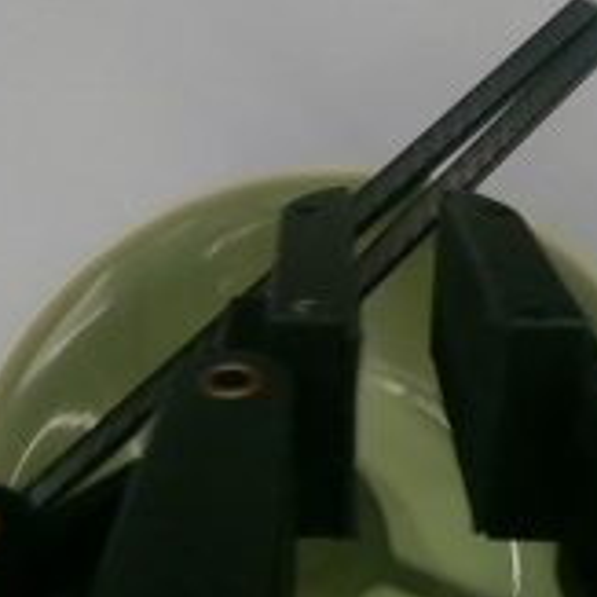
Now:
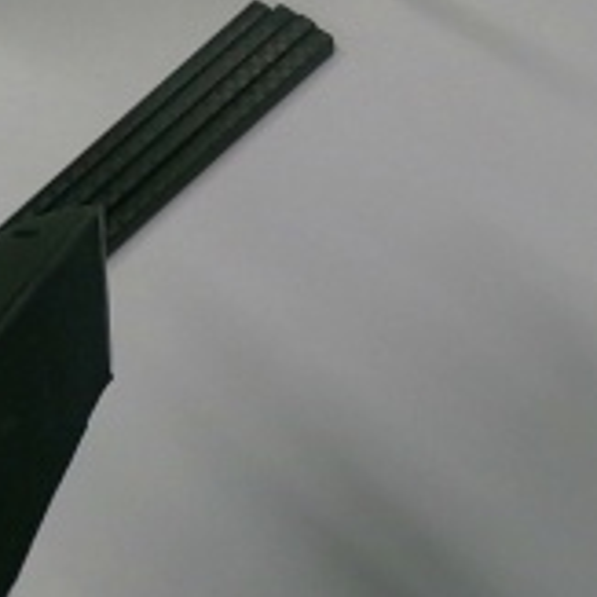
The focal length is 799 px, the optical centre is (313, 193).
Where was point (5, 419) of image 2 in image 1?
on the gripper
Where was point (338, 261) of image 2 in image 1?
out of view
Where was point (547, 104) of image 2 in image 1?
out of view
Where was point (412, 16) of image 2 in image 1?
out of view
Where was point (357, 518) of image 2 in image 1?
out of view
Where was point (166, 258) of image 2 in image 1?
out of view
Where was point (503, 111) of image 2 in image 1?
out of view
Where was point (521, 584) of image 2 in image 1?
out of view
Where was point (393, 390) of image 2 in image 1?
out of view
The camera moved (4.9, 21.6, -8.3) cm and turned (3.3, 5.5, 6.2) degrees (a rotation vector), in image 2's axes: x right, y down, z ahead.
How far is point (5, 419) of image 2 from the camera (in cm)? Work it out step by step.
In image 1: it moves with the camera, so can't triangulate
Depth ≈ 6.9 cm
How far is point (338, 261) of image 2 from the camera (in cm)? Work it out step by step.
In image 1: out of view, so can't triangulate
Depth ≈ 17.4 cm
